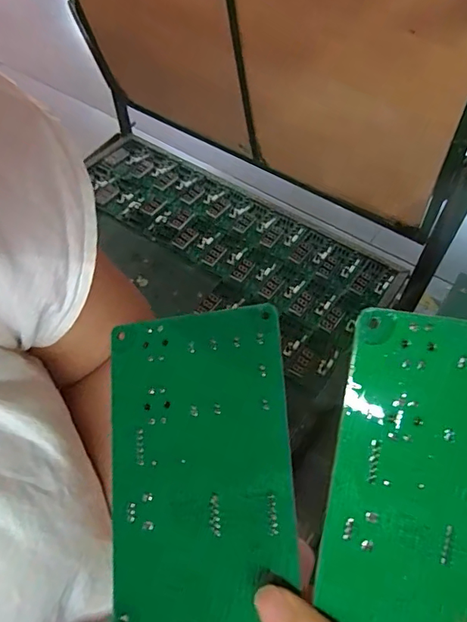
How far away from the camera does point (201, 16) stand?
830 millimetres

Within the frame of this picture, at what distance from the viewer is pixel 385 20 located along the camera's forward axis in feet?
1.968

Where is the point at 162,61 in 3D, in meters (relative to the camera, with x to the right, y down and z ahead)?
(-0.144, -0.518, 0.986)

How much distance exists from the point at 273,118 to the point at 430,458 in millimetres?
864

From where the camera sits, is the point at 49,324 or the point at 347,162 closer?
the point at 49,324

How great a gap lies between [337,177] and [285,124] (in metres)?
0.145

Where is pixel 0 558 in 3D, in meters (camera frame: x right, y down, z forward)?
(-0.098, 0.105, 0.204)

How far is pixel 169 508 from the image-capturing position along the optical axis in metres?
0.186

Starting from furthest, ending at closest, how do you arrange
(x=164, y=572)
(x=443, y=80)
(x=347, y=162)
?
1. (x=347, y=162)
2. (x=443, y=80)
3. (x=164, y=572)

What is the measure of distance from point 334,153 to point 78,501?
798 millimetres

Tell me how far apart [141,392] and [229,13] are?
788 mm

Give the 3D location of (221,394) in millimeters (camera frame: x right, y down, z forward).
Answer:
(-4, 34, 188)

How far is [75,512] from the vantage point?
0.239 meters

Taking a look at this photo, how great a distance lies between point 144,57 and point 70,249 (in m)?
0.945

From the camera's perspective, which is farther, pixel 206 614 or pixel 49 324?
pixel 49 324

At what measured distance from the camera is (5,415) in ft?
0.709

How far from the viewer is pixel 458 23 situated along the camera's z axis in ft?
1.788

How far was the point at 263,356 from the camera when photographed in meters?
0.184

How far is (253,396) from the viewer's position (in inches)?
7.22

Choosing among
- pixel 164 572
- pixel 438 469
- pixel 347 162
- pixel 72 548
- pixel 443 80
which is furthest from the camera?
pixel 347 162

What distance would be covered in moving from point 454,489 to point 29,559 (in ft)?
0.601

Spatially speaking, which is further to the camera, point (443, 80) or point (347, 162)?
point (347, 162)

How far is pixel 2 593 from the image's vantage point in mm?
205
